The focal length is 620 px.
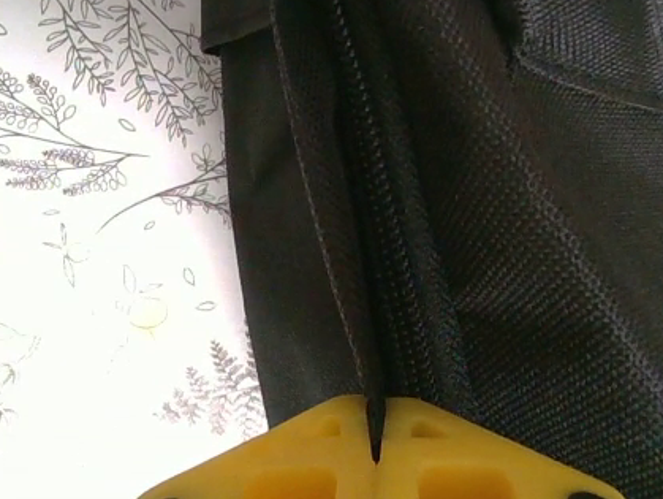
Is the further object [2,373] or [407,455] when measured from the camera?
[2,373]

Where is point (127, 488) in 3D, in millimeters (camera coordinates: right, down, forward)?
(-70, 82, 222)

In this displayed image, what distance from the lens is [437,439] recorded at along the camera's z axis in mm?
78

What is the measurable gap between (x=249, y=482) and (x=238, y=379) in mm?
159

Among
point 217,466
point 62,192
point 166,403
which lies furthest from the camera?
point 166,403

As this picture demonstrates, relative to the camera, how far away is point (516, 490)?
0.223 feet

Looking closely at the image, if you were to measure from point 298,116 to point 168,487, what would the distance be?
0.161 feet

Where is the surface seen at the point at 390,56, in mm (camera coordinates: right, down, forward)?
(9, -29, 91)

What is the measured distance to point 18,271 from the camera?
7.85 inches

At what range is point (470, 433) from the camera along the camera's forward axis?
7.9cm

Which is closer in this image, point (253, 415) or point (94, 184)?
point (94, 184)

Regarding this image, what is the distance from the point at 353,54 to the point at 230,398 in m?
0.166

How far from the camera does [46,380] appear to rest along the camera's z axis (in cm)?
20.8

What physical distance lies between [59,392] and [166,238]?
60 mm

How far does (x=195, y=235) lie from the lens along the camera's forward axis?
0.707ft

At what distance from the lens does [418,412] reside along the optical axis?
0.085m

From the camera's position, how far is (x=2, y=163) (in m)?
0.193
